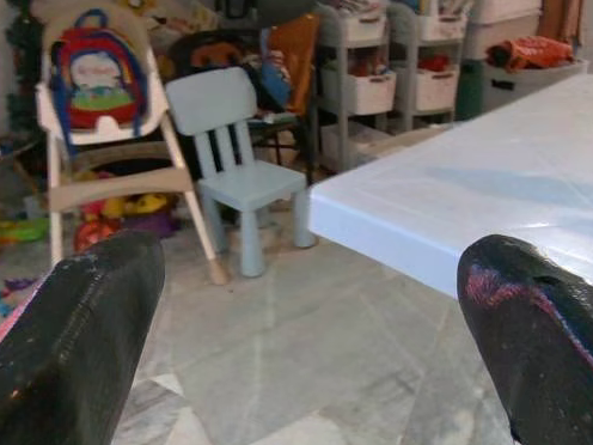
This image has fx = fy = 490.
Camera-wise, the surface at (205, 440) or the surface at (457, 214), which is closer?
surface at (457, 214)
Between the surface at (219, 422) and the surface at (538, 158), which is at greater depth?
surface at (219, 422)
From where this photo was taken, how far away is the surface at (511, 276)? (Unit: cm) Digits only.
8.3
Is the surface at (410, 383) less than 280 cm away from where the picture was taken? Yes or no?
Yes.
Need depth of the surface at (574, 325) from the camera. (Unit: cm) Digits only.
6.7
